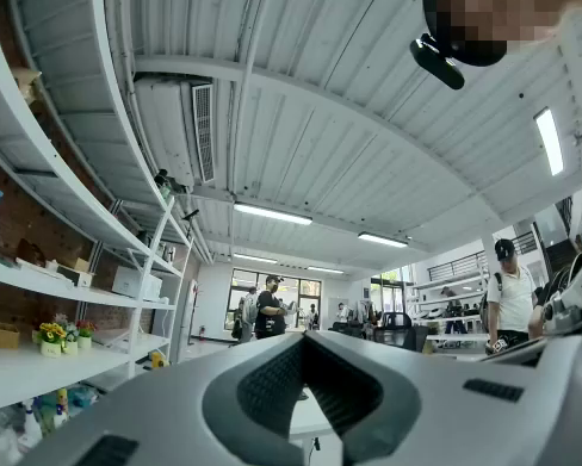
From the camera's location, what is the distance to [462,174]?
197.3 cm

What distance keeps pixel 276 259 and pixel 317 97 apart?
451.8cm

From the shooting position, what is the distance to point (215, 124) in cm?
187.0

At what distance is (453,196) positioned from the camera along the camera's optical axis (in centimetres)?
240.2

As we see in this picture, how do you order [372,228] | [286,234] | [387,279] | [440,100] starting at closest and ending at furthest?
[440,100] → [372,228] → [286,234] → [387,279]

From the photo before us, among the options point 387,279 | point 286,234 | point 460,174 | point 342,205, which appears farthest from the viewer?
point 387,279

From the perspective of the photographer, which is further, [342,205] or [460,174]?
[342,205]

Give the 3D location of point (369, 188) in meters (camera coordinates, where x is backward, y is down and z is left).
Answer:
(-2.626, -0.697, -1.200)

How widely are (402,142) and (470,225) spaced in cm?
338.9

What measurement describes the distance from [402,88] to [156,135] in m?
2.49

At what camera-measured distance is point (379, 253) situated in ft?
16.11

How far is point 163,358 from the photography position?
1.79 meters

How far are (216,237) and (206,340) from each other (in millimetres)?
3287

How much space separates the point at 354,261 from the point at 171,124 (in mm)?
5303

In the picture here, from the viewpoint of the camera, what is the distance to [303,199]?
3.04m

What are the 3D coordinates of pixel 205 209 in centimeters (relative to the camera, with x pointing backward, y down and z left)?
(-353.9, -49.8, 174.1)

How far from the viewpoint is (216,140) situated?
2067 millimetres

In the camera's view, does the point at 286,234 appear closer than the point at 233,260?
Yes

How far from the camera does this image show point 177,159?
1908mm

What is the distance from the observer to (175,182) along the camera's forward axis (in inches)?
92.24

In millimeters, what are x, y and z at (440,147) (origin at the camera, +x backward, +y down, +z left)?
(-1721, -1098, -1820)

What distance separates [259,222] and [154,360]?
10.129 ft

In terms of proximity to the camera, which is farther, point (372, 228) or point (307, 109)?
point (372, 228)
